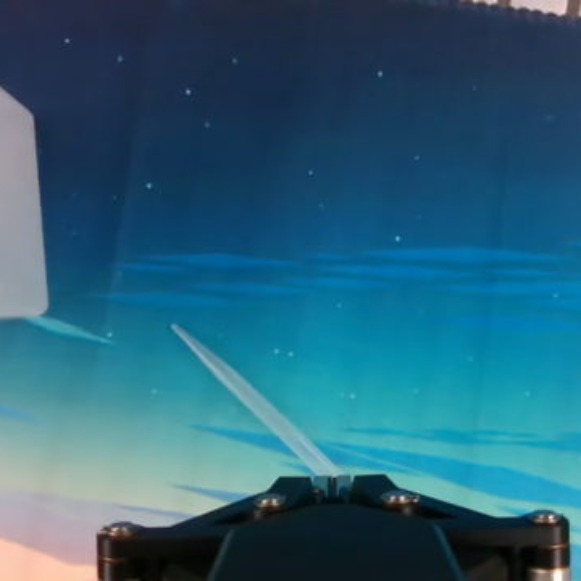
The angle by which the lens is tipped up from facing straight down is 6 deg.
